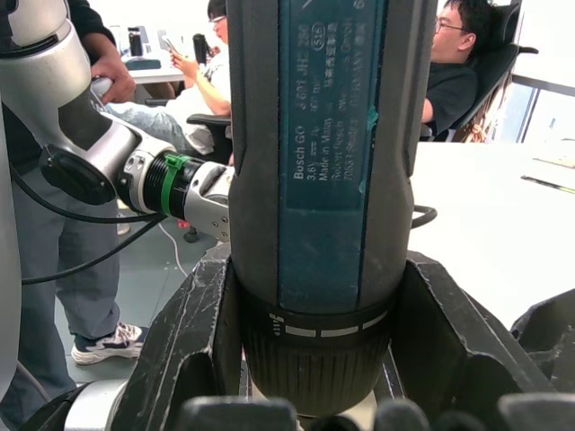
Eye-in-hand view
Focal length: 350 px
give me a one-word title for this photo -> robotics
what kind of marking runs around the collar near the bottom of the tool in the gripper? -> there's a ring of pale dashes around the dark collar.
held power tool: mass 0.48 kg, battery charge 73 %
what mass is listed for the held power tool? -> 0.48 kg
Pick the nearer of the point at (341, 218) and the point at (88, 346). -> point at (341, 218)
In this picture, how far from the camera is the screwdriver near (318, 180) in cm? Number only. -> 6.1
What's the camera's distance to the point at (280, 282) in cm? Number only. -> 6.8
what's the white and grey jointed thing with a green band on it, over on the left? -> a robot arm
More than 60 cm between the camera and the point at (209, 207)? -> No
